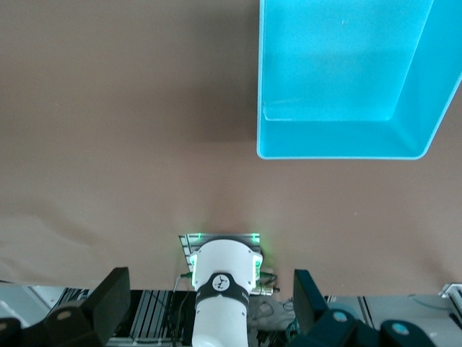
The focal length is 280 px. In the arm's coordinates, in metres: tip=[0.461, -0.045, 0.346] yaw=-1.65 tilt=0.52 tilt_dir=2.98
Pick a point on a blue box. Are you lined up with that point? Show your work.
Blue box: pixel (359, 76)
Where the gripper would land: (233, 82)
Gap right in the image ≈ 0.196 m
Gap up in the image ≈ 0.012 m
Image right, in the arm's axes = (cos(yaw), sin(yaw)) = (cos(-1.65), sin(-1.65)) = (-0.079, -0.997)
Image up, in the arm's axes = (-sin(yaw), cos(yaw)) = (0.997, -0.079)
Move = gap right * image right + gap up * image up = 0.196 * (-0.079, -0.997) + 0.012 * (0.997, -0.079) = (-0.004, -0.196) m
New position = tip + move = (0.461, -0.045) + (-0.004, -0.196) = (0.457, -0.241) m
Distance to move = sqrt((-0.004)^2 + (-0.196)^2) = 0.196 m
Lined up (within 0.02 m)? 0.196 >= 0.02, so no
